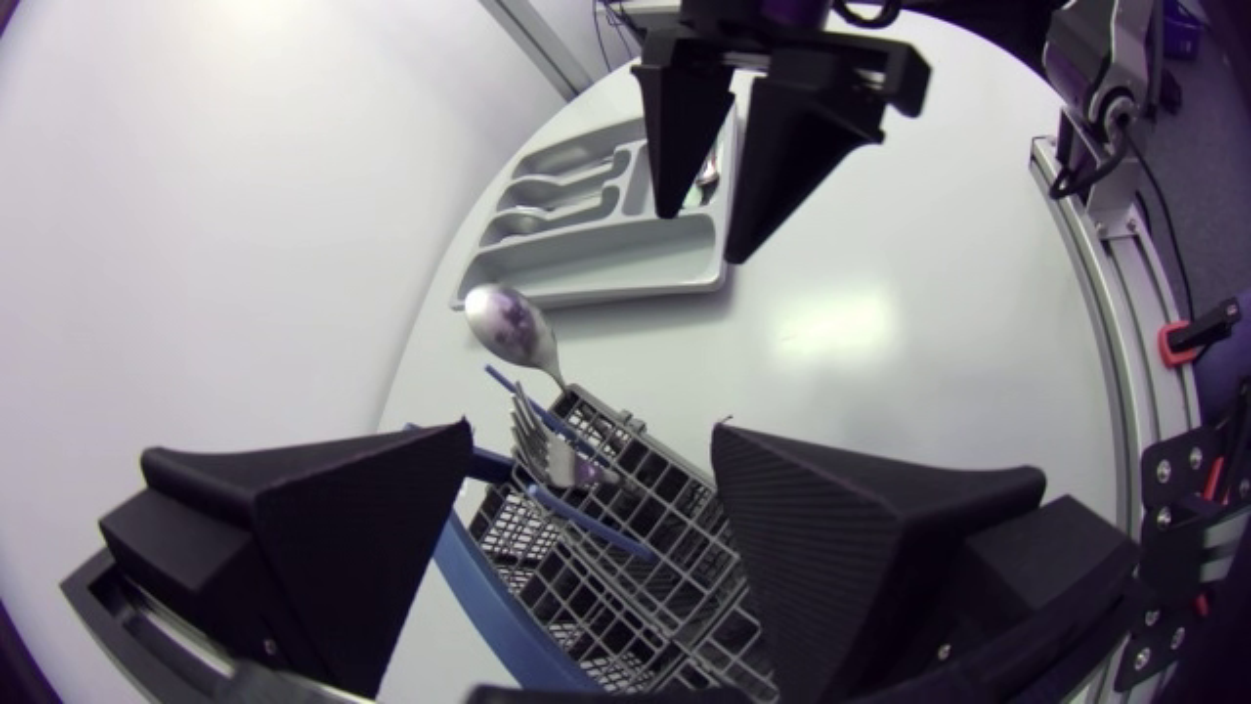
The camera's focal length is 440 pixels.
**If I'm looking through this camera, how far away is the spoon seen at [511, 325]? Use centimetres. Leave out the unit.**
24.6

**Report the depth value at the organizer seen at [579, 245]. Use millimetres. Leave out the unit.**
508

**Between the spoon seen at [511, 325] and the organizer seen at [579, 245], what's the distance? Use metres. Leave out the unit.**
0.277

